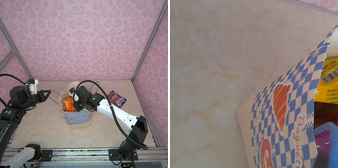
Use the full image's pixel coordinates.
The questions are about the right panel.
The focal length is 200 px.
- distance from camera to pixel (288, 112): 22.8 cm
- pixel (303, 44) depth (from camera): 57.8 cm
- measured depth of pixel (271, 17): 57.4 cm
